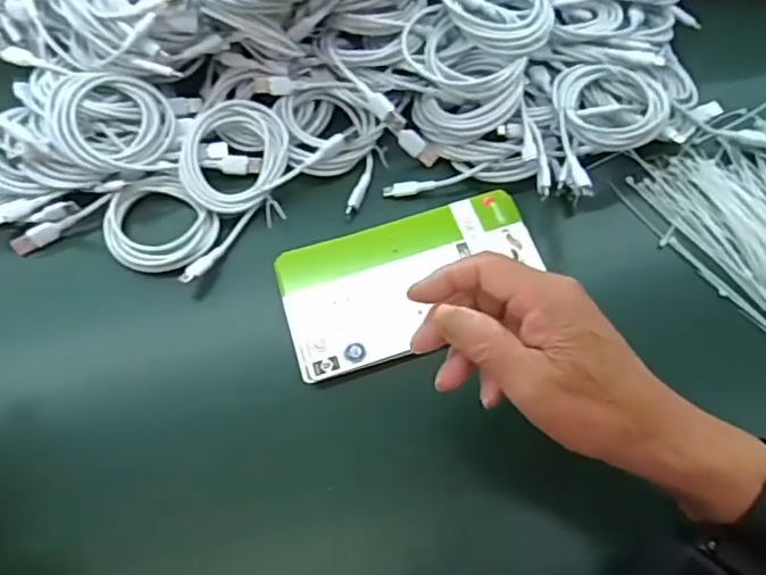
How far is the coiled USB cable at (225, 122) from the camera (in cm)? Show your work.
Edge pixels: (233, 99), (233, 213)
True size ≈ 8.8 cm
Size in pixels = 213 - 99 = 114 px
Focal length ≈ 640 px
Depth = focal length × true size / size in pixels = 640 × 8.8 / 114 = 49.4 cm
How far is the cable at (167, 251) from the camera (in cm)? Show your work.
Edge pixels: (102, 225), (220, 225)
True size ≈ 8.7 cm
Size in pixels = 220 - 102 = 118 px
Depth = focal length × true size / size in pixels = 640 × 8.7 / 118 = 47.2 cm
